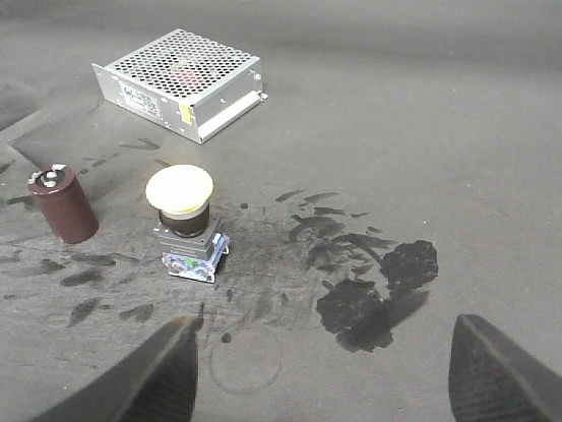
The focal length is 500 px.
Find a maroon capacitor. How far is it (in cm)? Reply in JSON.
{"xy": [55, 187], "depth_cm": 33.5}
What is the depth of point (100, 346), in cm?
31.1
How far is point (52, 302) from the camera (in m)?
0.332
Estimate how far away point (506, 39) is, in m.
0.595
